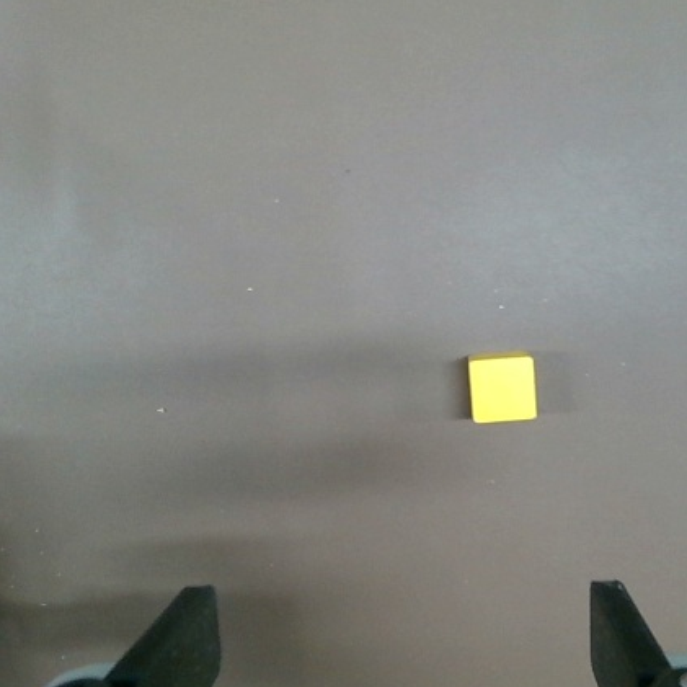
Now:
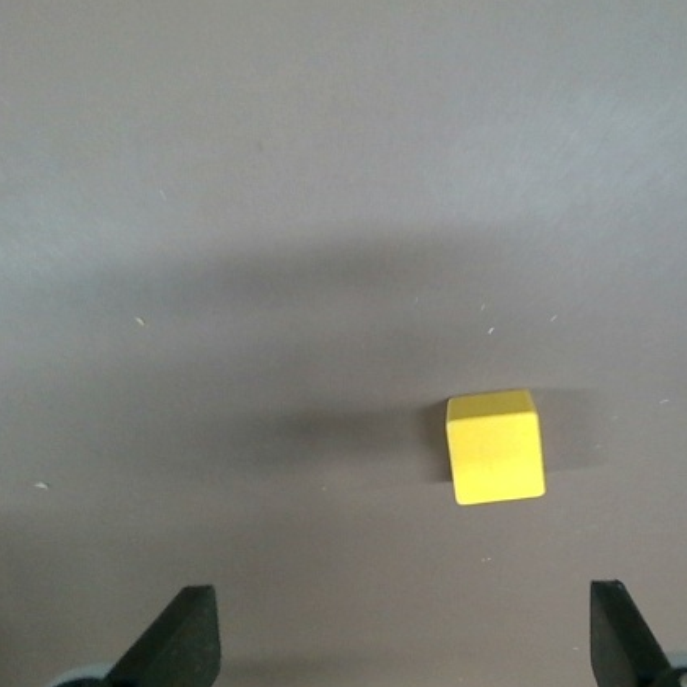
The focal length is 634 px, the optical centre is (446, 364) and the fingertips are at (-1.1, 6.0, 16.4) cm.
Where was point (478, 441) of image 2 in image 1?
[489, 374]
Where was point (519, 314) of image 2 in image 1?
[522, 296]
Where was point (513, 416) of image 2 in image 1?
[516, 358]
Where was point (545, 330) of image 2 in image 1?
[542, 309]
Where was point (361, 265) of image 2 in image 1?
[405, 254]
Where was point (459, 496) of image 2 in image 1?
[472, 415]
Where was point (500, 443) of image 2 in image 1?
[505, 375]
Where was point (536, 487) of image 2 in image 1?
[530, 411]
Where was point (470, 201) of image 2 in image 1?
[487, 214]
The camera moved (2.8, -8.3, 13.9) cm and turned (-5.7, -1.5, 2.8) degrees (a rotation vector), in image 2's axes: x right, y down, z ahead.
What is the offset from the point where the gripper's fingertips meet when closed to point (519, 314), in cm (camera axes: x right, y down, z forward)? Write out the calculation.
Match in image 1: (522, 296)
Lens distortion: small
Without the rotation = (522, 296) rotated by (5.7, 1.5, -2.8) degrees = (535, 227)
Disparity in y = 227 - 314 = -87 px
Pixels from centre = 227 - 364 = -137 px
Depth = (focal length · move down - pixels from centre · move ahead) / disparity = (634 · (-8.3) - (-137) · 13.9) / (-87) = (-5262.2 - (-1904.3)) / (-87) = -3357.9 / (-87) = 38.6 cm
Right of the camera = (x - centre x) · depth / focal length = (519 - 446) · 38.6 / 634 = 4.4 cm
Down from the camera = (y - centre y) · depth / focal length = (314 - 364) · 38.6 / 634 = -3.0 cm
Offset = (right, down, depth) - fingertips = (4.4, -3.0, 38.6) - (-1.1, 6.0, 16.4) = (5.5, -9.0, 22.2) cm
Between the fingers? no
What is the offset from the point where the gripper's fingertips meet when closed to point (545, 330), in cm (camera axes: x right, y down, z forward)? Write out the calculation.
Match in image 1: (542, 309)
Lens distortion: small
Without the rotation = (542, 309) rotated by (5.7, 1.5, -2.8) degrees = (556, 239)
Disparity in y = 239 - 330 = -91 px
Pixels from centre = 239 - 364 = -125 px
Depth = (focal length · move down - pixels from centre · move ahead) / disparity = (634 · (-8.3) - (-125) · 13.9) / (-91) = (-5262.2 - (-1737.5)) / (-91) = -3524.7 / (-91) = 38.7 cm
Right of the camera = (x - centre x) · depth / focal length = (545 - 446) · 38.7 / 634 = 6.0 cm
Down from the camera = (y - centre y) · depth / focal length = (330 - 364) · 38.7 / 634 = -2.1 cm
Offset = (right, down, depth) - fingertips = (6.0, -2.1, 38.7) - (-1.1, 6.0, 16.4) = (7.1, -8.1, 22.3) cm
Between the fingers? no
